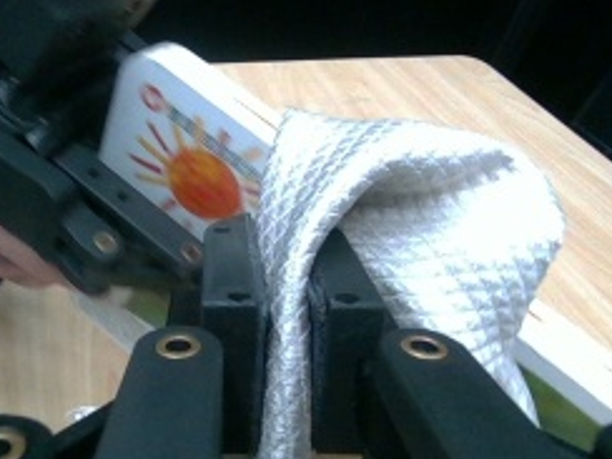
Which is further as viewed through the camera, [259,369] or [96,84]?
[96,84]

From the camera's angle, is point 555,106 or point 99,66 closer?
point 99,66

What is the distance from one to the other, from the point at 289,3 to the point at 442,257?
3.821 ft

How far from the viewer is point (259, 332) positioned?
77mm

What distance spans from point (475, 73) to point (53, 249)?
58.0 centimetres

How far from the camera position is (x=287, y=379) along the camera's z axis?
0.263 ft

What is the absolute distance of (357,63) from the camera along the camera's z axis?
592 millimetres

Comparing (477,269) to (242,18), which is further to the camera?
(242,18)

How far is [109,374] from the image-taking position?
26.5 centimetres

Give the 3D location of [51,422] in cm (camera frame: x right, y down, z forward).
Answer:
(-11.9, 9.1, 23.9)

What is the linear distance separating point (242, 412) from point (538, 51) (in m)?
1.588

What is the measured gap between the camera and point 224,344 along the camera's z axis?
0.251ft

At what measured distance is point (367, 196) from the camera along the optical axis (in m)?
0.100

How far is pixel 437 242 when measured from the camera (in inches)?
3.94

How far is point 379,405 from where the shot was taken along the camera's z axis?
7.5 cm

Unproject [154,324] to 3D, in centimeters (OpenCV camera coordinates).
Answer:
(-5.3, 3.4, 18.6)

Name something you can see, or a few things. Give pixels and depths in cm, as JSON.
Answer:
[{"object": "white waffle-weave cloth", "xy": [422, 206], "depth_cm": 10.2}]

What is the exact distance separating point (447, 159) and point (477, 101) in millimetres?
519
